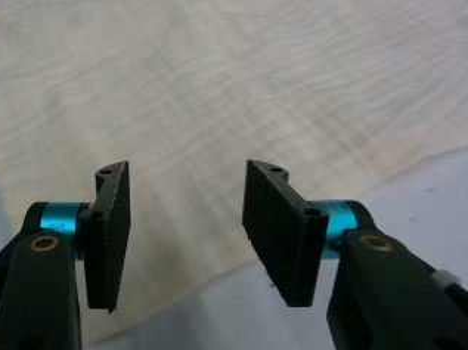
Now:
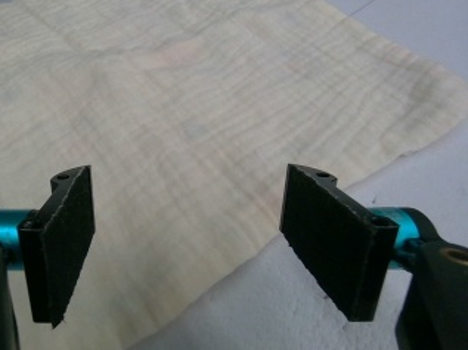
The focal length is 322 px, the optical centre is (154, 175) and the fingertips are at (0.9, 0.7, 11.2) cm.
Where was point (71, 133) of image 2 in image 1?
[145, 71]
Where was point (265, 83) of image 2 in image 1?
[353, 45]
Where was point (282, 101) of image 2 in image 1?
[373, 65]
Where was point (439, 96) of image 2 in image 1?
out of view
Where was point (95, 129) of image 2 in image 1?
[172, 70]
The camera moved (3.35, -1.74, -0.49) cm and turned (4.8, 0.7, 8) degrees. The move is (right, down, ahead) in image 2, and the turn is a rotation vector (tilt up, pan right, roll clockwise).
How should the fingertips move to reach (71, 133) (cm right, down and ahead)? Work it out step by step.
Match in image 1: (145, 71)
Lens distortion: small
Corrected for the turn = (145, 71) rotated by (-4.8, -0.7, -8) degrees = (129, 102)
Parallax in x = 129 − 71 = 58 px
Pixels from centre = 129 − 154 = -25 px
Depth = (focal length × move right − pixels from centre × move ahead) ÷ parallax = (322 × 3.35 − (-25) × (-0.49)) ÷ 58 = (1078.7 − 12.25) ÷ 58 = 1066.45 ÷ 58 = 18.4 cm
Right of the camera = (x − centre x) × depth ÷ focal length = (71 − 154) × 18.4 ÷ 322 = -4.7 cm
Down from the camera = (y − centre y) × depth ÷ focal length = (133 − 175) × 18.4 ÷ 322 = -2.4 cm
From the fingertips = (right, down, depth) − fingertips = (-4.7, -2.4, 18.4) − (0.9, 0.7, 11.2) = (-5.6, -3.1, 7.2) cm
Would closing now pinch that exact spot? no
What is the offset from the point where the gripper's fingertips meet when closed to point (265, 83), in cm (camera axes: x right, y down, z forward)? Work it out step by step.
Match in image 1: (353, 45)
Lens distortion: small
Corrected for the turn = (353, 45) rotated by (-4.8, -0.7, -8) degrees = (324, 51)
Parallax in x = 324 − 265 = 59 px
Pixels from centre = 324 − 154 = 170 px
Depth = (focal length × move right − pixels from centre × move ahead) ÷ parallax = (322 × 3.35 − 170 × (-0.49)) ÷ 59 = (1078.7 − (-83.3)) ÷ 59 = 1162 ÷ 59 = 19.7 cm
Right of the camera = (x − centre x) × depth ÷ focal length = (265 − 154) × 19.7 ÷ 322 = 6.8 cm
Down from the camera = (y − centre y) × depth ÷ focal length = (83 − 175) × 19.7 ÷ 322 = -5.6 cm
From the fingertips = (right, down, depth) − fingertips = (6.8, -5.6, 19.7) − (0.9, 0.7, 11.2) = (5.9, -6.3, 8.5) cm
Would closing now pinch that exact spot? no
